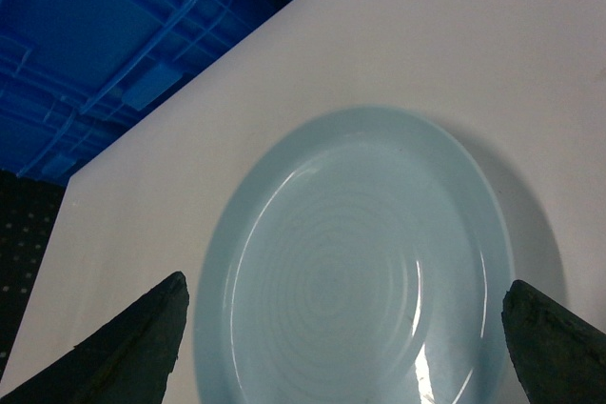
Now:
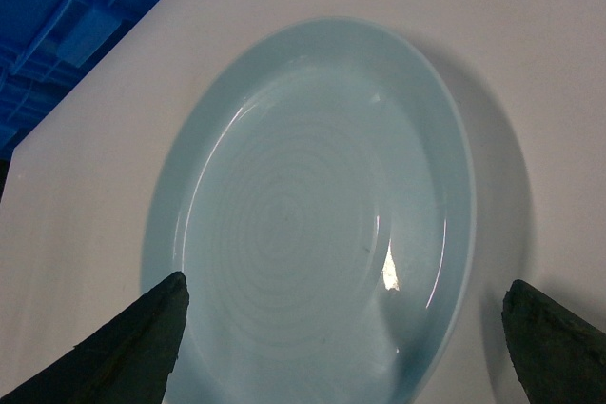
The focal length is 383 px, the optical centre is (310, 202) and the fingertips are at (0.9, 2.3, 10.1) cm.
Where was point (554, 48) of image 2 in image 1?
[587, 152]
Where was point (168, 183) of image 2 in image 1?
[224, 234]
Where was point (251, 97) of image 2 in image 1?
[305, 163]
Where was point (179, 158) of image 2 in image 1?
[235, 212]
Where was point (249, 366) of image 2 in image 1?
out of view
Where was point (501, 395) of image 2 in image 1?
out of view
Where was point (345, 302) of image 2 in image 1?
[389, 366]
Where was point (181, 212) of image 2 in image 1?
[232, 263]
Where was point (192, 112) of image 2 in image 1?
[250, 172]
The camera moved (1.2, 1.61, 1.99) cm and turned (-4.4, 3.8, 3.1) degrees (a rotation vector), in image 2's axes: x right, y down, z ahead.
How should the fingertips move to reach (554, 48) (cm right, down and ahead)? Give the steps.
Match in image 1: (587, 152)
Lens distortion: small
Without the rotation = (587, 152) rotated by (4.4, -3.8, -3.1) degrees = (550, 111)
Shift in y = 111 - 48 = 63 px
Pixels from centre = 111 - 202 = -91 px
Depth = (focal length * move down - pixels from centre * move ahead) / shift = (383 * 1.61 - (-91) * 1.99) / 63 = (616.63 - (-181.09)) / 63 = 797.72 / 63 = 12.7 cm
Right of the camera = (x - centre x) * depth / focal length = (554 - 310) * 12.7 / 383 = 8.1 cm
Down from the camera = (y - centre y) * depth / focal length = (48 - 202) * 12.7 / 383 = -5.1 cm
From the fingertips = (right, down, depth) - fingertips = (8.1, -5.1, 12.7) - (0.9, 2.3, 10.1) = (7.2, -7.4, 2.6) cm
Between the fingers? no
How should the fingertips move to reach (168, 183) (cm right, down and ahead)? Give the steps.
Match in image 1: (224, 234)
Lens distortion: small
Without the rotation = (224, 234) rotated by (4.4, -3.8, -3.1) degrees = (198, 210)
Shift in x = 198 - 168 = 30 px
Pixels from centre = 198 - 310 = -112 px
Depth = (focal length * move right - pixels from centre * move ahead) / shift = (383 * 1.2 - (-112) * 1.99) / 30 = (459.6 - (-222.88)) / 30 = 682.48 / 30 = 22.7 cm
Right of the camera = (x - centre x) * depth / focal length = (168 - 310) * 22.7 / 383 = -8.4 cm
Down from the camera = (y - centre y) * depth / focal length = (183 - 202) * 22.7 / 383 = -1.1 cm
From the fingertips = (right, down, depth) - fingertips = (-8.4, -1.1, 22.7) - (0.9, 2.3, 10.1) = (-9.3, -3.4, 12.6) cm
Between the fingers? no
